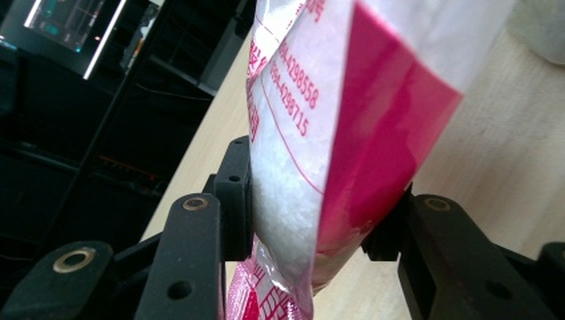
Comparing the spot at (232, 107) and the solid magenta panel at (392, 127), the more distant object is the spot at (232, 107).
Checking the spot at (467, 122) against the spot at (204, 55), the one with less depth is the spot at (467, 122).
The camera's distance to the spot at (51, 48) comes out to 234.7 centimeters.
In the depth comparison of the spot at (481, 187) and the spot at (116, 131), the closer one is the spot at (481, 187).
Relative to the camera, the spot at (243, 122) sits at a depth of 39.5 centimeters.
